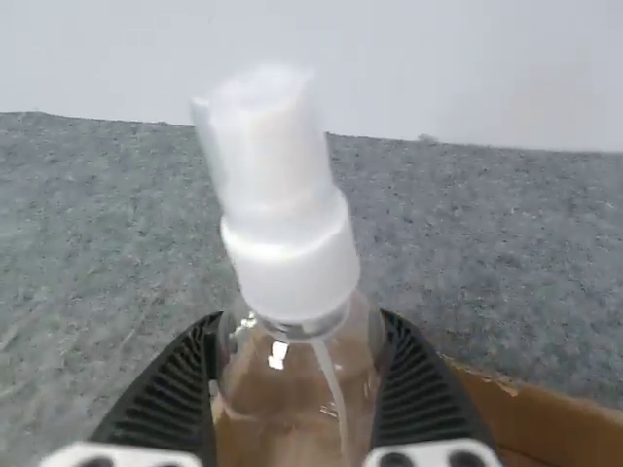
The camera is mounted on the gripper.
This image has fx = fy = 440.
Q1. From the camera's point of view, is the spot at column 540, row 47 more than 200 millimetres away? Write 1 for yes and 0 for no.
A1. 1

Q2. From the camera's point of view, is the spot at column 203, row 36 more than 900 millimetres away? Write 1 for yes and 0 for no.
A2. 0

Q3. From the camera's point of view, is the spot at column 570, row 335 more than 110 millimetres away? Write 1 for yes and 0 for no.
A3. 1

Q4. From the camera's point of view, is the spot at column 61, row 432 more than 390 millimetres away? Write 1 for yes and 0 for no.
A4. 0

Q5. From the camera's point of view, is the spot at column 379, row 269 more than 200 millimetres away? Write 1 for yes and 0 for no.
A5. 1

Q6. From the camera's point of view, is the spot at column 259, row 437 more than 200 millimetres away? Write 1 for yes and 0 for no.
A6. 0

